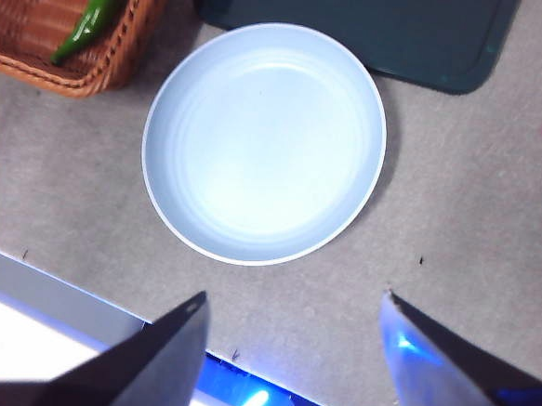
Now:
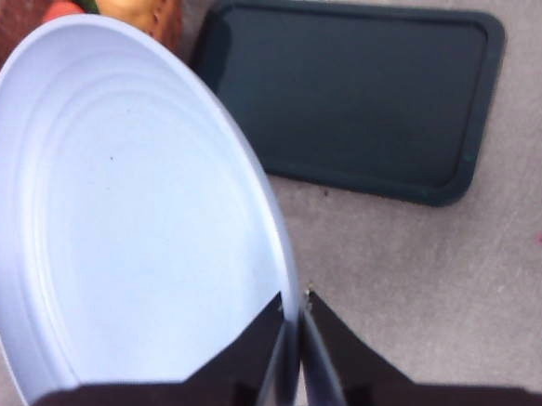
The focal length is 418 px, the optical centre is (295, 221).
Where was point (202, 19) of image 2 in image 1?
out of view
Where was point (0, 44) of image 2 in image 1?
out of view
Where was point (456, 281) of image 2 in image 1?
[462, 163]
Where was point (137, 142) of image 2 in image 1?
out of view
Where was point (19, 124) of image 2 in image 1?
out of view
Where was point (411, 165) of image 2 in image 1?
[435, 53]
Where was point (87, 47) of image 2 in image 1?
out of view
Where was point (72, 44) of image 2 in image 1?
out of view
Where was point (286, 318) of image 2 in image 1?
on the gripper
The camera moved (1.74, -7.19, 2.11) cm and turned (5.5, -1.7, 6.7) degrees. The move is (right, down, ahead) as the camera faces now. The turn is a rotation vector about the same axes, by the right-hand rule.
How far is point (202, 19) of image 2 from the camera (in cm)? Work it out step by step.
Same point in image 1: out of view, so can't triangulate
Estimated depth ~ 41.5 cm
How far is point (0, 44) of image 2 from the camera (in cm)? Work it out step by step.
Same point in image 1: out of view, so can't triangulate
Estimated depth ~ 40.1 cm
